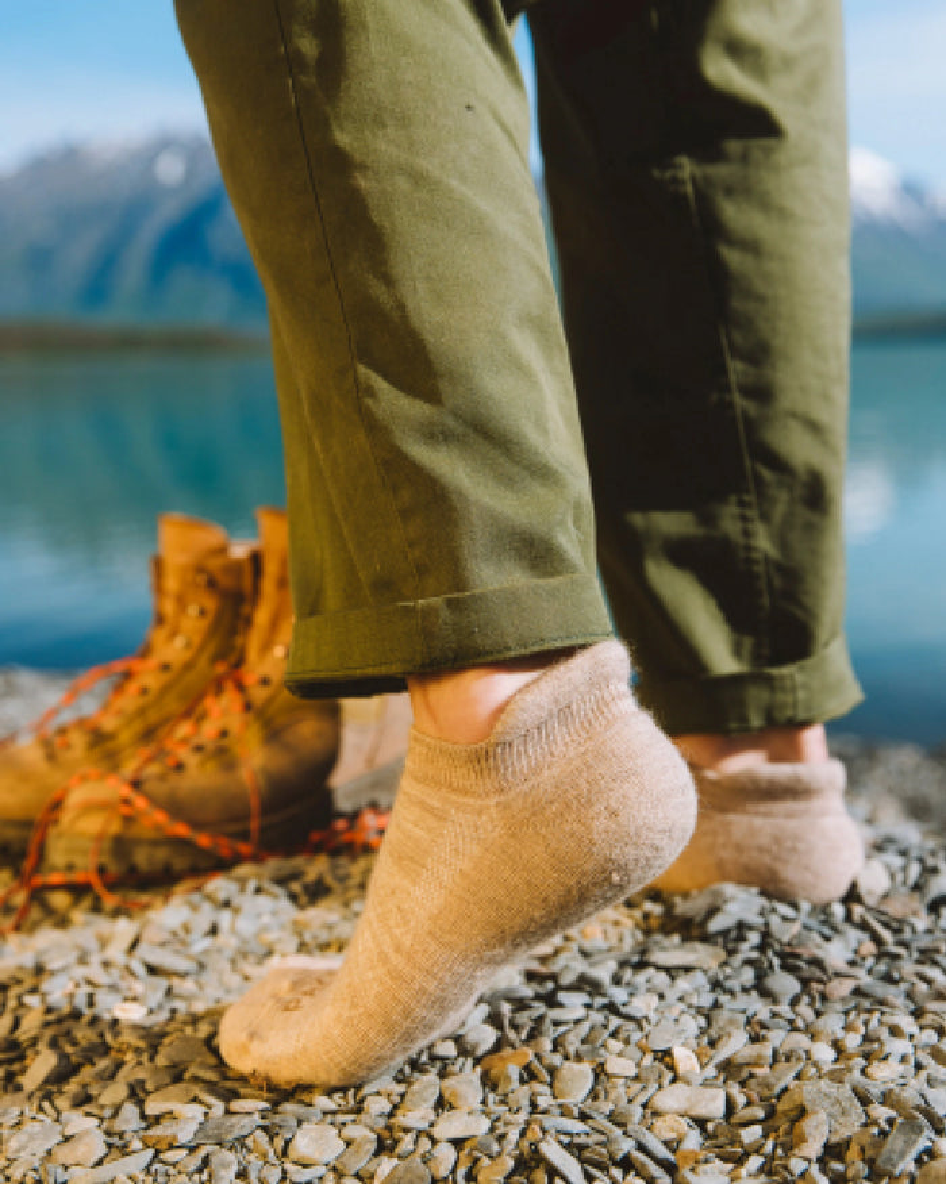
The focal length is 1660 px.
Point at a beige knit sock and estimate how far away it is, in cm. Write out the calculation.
Position in the image: (480, 873)
Edges: (261, 1076), (646, 715)
Apparent size = sqrt((646 - 261)^2 + (1076 - 715)^2) = 528 px
Actual size ≈ 19.8 cm
Depth = focal length * actual size / apparent size = 1660 * 19.8 / 528 = 62.2 cm
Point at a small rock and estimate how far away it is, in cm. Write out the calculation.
Position in the image: (826, 1103)
Edges: (787, 1091), (862, 1121)
Apparent size = sqrt((862 - 787)^2 + (1121 - 1091)^2) = 81 px
Actual size ≈ 3.0 cm
Depth = focal length * actual size / apparent size = 1660 * 3.0 / 81 = 61.5 cm
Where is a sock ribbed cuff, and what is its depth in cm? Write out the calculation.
Position in the image: (533, 725)
Edges: (419, 781), (630, 671)
Apparent size = sqrt((630 - 419)^2 + (781 - 671)^2) = 238 px
Actual size ≈ 8.8 cm
Depth = focal length * actual size / apparent size = 1660 * 8.8 / 238 = 61.4 cm
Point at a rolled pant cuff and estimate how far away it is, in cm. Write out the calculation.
Position in the image: (442, 634)
Edges: (288, 664), (602, 604)
Apparent size = sqrt((602 - 288)^2 + (664 - 604)^2) = 320 px
Actual size ≈ 11.3 cm
Depth = focal length * actual size / apparent size = 1660 * 11.3 / 320 = 58.6 cm
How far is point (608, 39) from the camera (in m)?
0.716
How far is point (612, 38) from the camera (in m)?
0.715
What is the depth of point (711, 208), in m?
0.728
